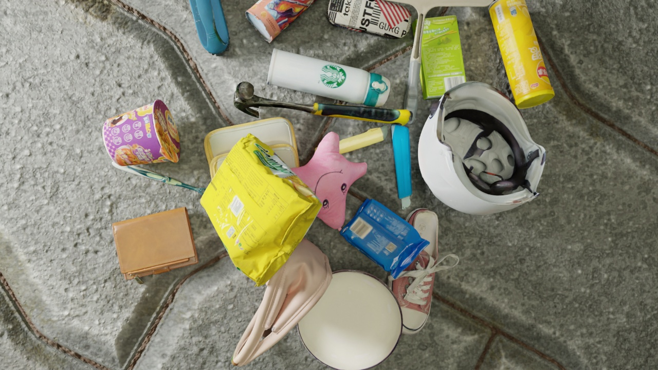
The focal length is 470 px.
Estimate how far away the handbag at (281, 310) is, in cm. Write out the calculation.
Edge pixels: (324, 253), (233, 365)
Physical span across the view ~ 24.4 cm
Span in pixels = sqrt((324 - 233)**2 + (365 - 253)**2) = 144 px
Distance from the camera = focal length * physical span / span in pixels = 470 * 24.4 / 144 = 79.6 cm
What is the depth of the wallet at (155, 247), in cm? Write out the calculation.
Edge pixels: (116, 252), (192, 235)
Physical span across the view ~ 13.9 cm
Span in pixels = sqrt((192 - 116)**2 + (252 - 235)**2) = 78 px
Distance from the camera = focal length * physical span / span in pixels = 470 * 13.9 / 78 = 83.8 cm
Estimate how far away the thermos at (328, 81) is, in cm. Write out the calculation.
Edge pixels: (269, 66), (389, 94)
Physical span across the view ~ 22.8 cm
Span in pixels = sqrt((389 - 269)**2 + (94 - 66)**2) = 123 px
Distance from the camera = focal length * physical span / span in pixels = 470 * 22.8 / 123 = 87.1 cm
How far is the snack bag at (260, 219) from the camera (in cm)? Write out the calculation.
Edge pixels: (217, 170), (296, 248)
Physical span across the view ~ 17.4 cm
Span in pixels = sqrt((296 - 217)**2 + (248 - 170)**2) = 111 px
Distance from the camera = focal length * physical span / span in pixels = 470 * 17.4 / 111 = 73.7 cm
